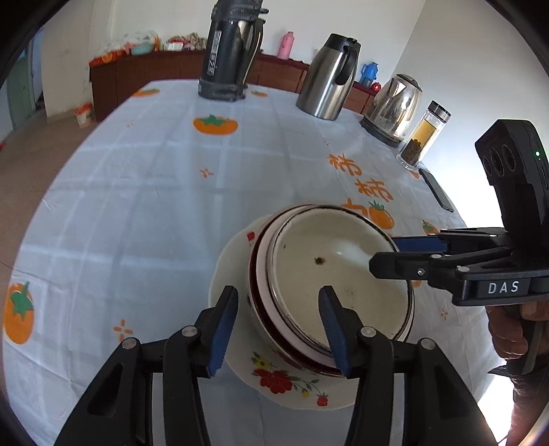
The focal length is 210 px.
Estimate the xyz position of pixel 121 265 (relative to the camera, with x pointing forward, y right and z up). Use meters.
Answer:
(0.165, -0.153, -0.028)

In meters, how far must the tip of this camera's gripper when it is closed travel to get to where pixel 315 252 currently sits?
0.058

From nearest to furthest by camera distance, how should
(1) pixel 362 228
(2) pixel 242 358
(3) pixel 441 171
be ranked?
1. (2) pixel 242 358
2. (1) pixel 362 228
3. (3) pixel 441 171

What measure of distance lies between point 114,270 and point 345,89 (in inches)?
24.25

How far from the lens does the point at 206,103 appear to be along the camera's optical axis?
15.94 inches

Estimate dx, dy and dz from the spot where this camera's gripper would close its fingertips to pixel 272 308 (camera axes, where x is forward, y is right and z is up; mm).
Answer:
(-27, -2, -2)

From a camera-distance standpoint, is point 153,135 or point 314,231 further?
point 153,135

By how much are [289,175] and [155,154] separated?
0.210 meters

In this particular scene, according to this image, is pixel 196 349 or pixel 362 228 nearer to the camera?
pixel 196 349

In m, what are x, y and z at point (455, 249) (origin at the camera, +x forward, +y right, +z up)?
(0.130, 0.150, -0.011)

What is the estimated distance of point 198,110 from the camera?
1.234 ft

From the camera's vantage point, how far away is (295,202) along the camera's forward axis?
0.901 ft

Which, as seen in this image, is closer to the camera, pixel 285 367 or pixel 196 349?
pixel 196 349

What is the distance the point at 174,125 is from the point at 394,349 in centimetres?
43.4

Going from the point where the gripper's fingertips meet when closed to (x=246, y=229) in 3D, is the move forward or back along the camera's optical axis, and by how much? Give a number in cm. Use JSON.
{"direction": "forward", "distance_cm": 4.8}

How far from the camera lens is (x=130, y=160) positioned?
0.246 m

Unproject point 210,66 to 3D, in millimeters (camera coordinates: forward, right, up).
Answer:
(356, -155, 400)

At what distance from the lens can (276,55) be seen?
1639 mm

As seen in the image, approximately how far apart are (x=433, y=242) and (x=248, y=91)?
0.609 m

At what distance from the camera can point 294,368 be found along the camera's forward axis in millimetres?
132

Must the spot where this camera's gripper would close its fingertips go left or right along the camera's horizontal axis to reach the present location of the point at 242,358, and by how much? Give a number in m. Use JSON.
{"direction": "left", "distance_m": 0.022}

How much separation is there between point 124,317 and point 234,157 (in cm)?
25.8

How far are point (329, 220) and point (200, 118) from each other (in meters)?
0.350

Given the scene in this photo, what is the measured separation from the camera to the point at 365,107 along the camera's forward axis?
6.382 ft

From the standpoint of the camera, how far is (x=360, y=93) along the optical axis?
5.878 ft

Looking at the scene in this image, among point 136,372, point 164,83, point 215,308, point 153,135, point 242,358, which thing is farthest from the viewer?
point 164,83

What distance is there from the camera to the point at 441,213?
1.340ft
